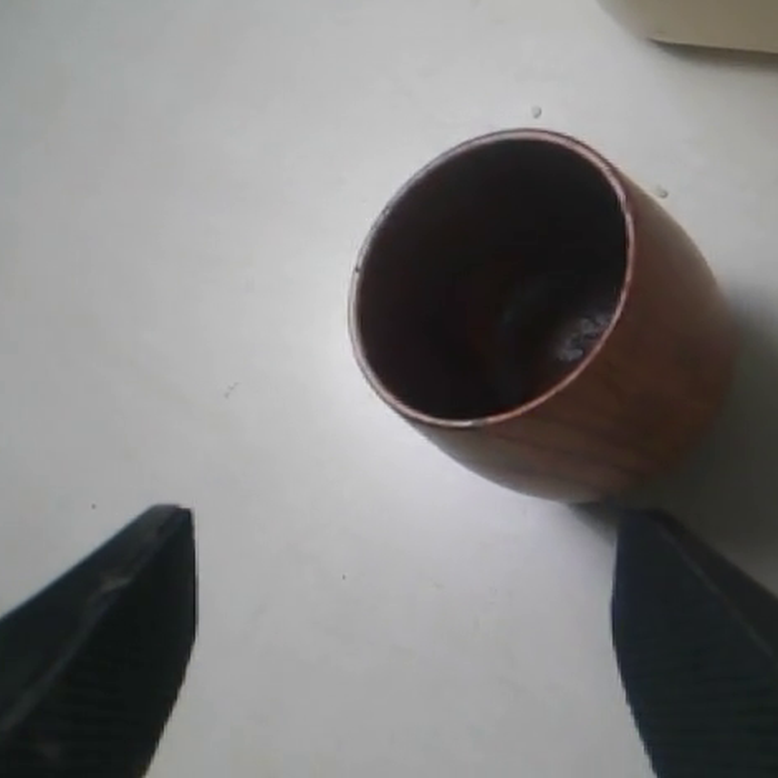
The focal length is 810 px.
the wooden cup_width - 0.086 metres
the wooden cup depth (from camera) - 0.226 metres
